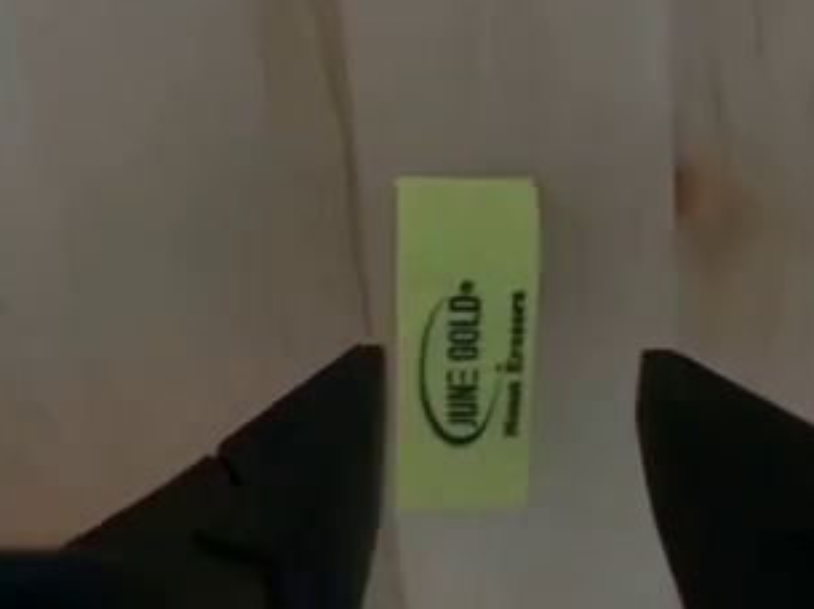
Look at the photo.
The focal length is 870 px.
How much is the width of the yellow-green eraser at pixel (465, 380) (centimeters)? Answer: roughly 2.0 cm
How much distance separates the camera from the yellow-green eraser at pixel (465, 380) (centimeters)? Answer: Its depth is about 12.9 cm.
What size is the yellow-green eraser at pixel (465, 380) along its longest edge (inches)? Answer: Around 2.0 in long.
